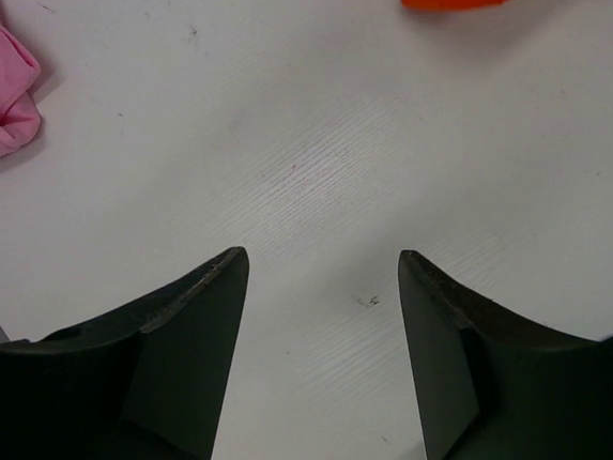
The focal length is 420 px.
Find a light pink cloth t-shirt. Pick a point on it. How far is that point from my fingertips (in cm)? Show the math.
Where the fingertips would meet: pixel (322, 257), depth ≈ 14.9 cm
Light pink cloth t-shirt: pixel (19, 70), depth ≈ 33.4 cm
Forward = object depth - fingertip depth = 33.4 - 14.9 = 18.5 cm
Right of the fingertips ≈ -25.1 cm
Down from the fingertips ≈ -13.0 cm
Total distance = √(forward² + right² + down²) = √(18.5² + (-25.1)² + (-13.0)²) = 33.8 cm
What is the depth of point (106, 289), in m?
0.361
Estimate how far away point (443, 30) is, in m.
0.346
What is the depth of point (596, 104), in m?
0.340
